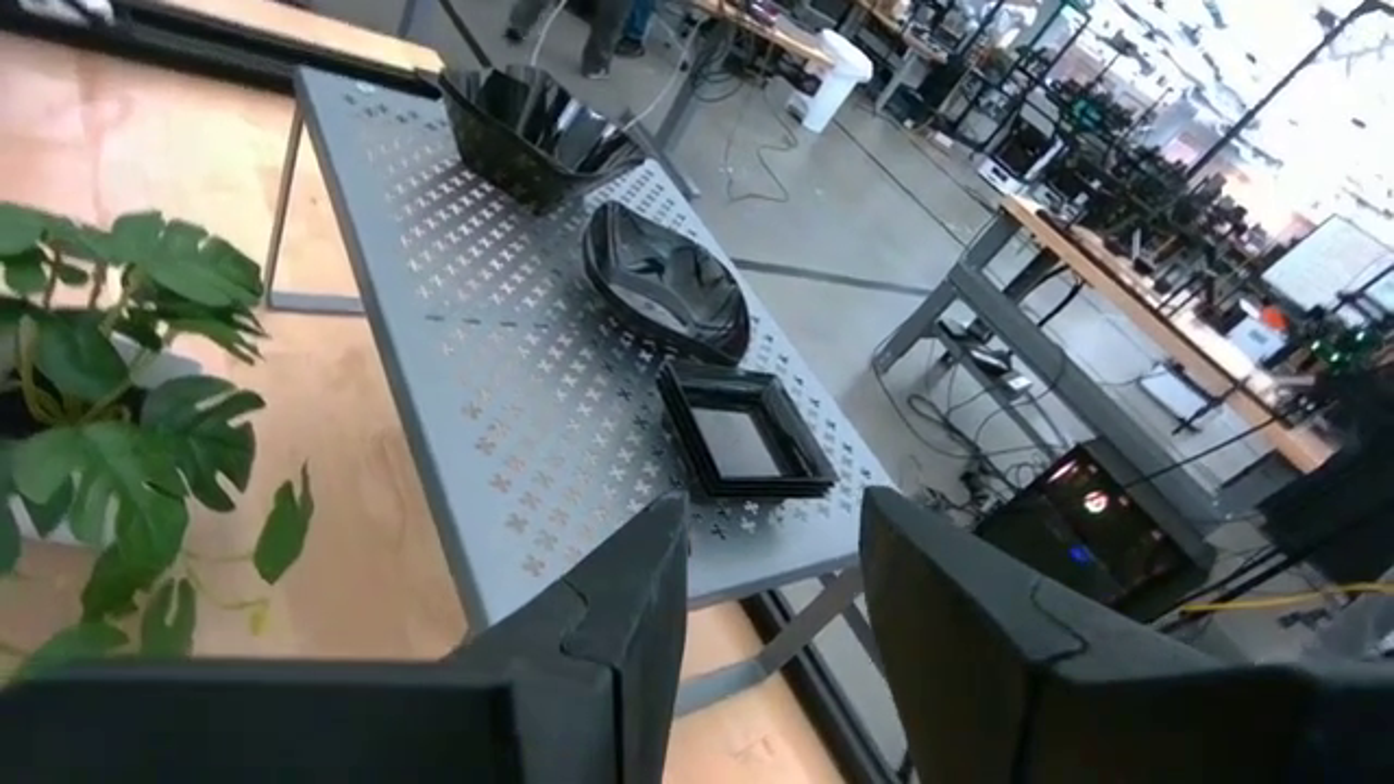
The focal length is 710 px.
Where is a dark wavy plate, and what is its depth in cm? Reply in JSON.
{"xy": [669, 290], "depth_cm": 33.4}
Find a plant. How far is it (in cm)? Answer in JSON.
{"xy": [123, 449], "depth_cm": 23.5}
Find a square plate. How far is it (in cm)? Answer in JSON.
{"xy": [752, 454], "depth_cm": 29.7}
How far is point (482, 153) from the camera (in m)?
0.35
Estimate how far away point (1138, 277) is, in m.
2.30
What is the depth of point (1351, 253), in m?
3.81
